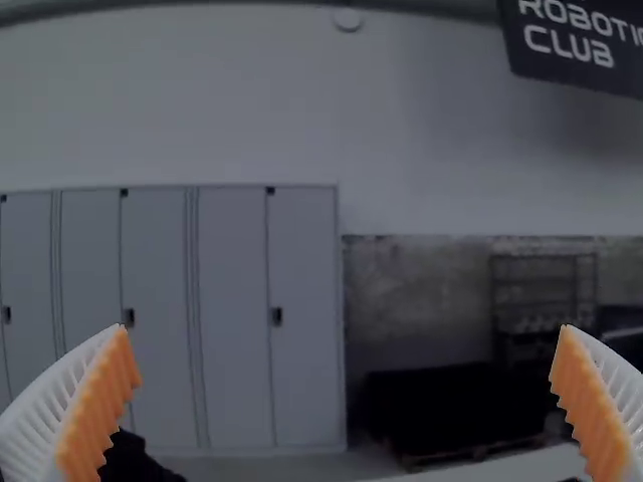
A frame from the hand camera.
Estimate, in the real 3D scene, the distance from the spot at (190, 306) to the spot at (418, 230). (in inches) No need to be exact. 61 in.
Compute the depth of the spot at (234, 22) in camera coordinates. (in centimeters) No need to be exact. 285 cm.
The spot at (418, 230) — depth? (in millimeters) 3155 mm.
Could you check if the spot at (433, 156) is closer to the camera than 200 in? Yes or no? Yes.
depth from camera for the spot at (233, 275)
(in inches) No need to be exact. 81 in.
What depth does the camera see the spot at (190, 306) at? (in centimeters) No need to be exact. 202 cm.
